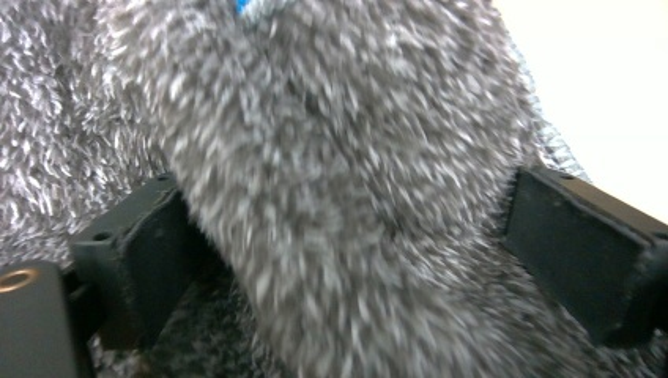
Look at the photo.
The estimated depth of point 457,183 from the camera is 93mm.
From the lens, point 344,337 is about 66mm away.
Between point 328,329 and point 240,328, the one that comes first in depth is point 328,329.
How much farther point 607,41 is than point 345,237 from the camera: 51mm.
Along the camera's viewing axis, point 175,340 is 87mm out.
